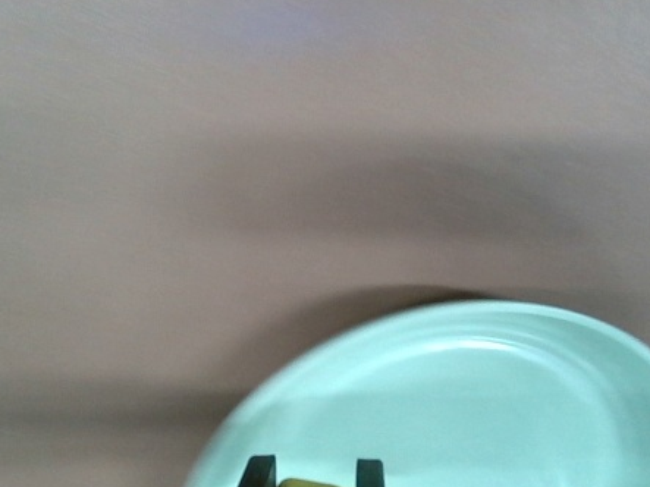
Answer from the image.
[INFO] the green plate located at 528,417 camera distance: 20.6 centimetres.
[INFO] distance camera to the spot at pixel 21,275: 18.6 centimetres.
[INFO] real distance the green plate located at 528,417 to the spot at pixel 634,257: 7.1 centimetres.
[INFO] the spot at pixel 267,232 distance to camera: 18.8 centimetres.
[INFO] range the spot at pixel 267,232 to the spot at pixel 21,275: 8.0 centimetres.
